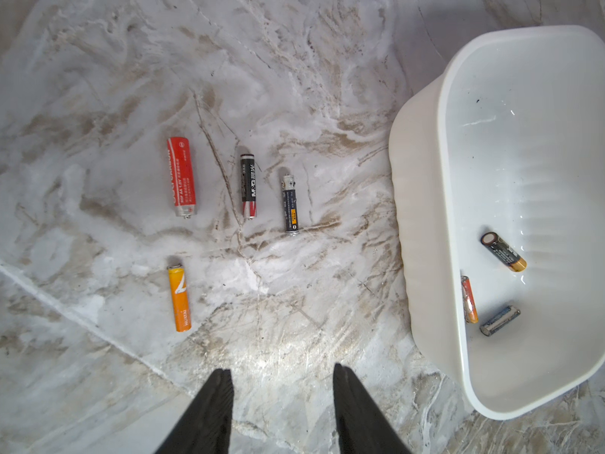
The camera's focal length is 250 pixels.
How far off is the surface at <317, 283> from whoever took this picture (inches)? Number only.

8.2

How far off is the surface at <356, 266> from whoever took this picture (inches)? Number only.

8.7

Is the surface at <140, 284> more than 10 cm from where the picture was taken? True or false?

true

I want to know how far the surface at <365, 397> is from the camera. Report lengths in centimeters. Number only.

7.6

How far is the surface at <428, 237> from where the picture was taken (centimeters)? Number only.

18.3

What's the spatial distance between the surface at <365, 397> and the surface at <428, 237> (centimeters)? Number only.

13.3

